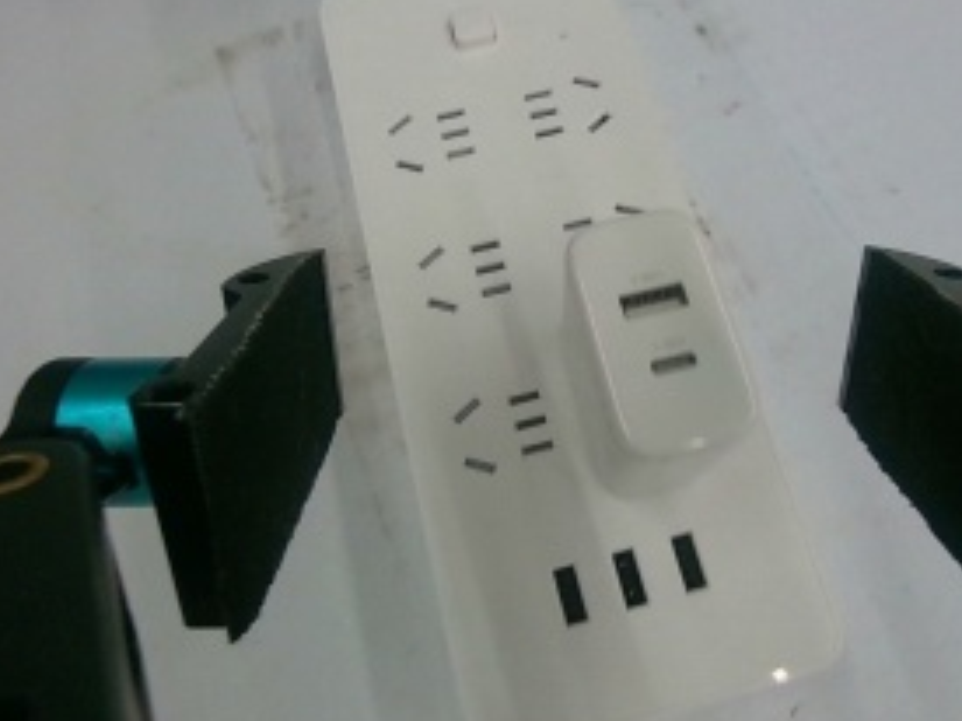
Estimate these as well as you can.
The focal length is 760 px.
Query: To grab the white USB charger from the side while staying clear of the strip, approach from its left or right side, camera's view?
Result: right
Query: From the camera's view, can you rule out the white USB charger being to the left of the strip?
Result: yes
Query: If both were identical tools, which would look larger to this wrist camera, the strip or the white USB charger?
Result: the white USB charger
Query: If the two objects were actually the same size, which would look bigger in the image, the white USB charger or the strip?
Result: the white USB charger
